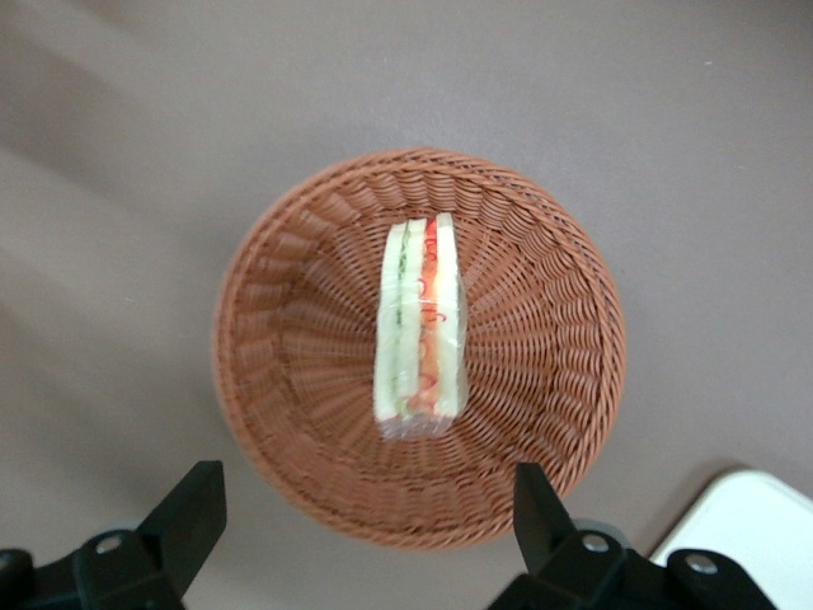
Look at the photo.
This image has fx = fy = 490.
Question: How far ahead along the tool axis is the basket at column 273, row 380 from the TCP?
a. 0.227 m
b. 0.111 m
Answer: a

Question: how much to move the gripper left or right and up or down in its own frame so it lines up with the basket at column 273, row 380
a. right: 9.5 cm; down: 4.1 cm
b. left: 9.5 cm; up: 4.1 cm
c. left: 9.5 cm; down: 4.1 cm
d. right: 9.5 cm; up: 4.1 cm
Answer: c

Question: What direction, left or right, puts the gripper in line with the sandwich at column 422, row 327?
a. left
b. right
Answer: b

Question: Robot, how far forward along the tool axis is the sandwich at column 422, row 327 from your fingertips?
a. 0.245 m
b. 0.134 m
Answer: b

